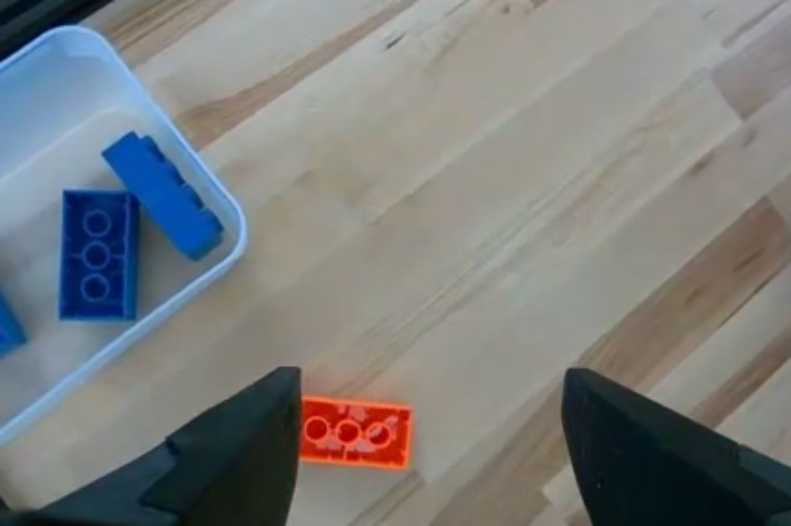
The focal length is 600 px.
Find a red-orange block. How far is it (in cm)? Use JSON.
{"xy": [358, 433], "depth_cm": 30.5}
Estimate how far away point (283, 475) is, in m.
0.090
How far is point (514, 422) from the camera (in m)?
0.335
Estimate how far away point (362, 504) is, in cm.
31.9
